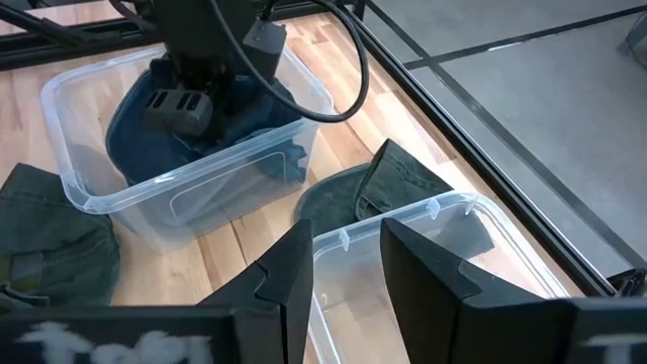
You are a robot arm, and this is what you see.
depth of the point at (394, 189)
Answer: Roughly 443 mm
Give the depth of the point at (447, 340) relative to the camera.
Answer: Roughly 64 mm
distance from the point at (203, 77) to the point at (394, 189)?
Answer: Roughly 273 mm
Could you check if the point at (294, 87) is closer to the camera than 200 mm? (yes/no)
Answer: No
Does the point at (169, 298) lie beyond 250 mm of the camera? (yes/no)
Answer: Yes
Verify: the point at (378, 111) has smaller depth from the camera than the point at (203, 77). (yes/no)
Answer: No
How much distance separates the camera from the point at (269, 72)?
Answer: Roughly 297 mm
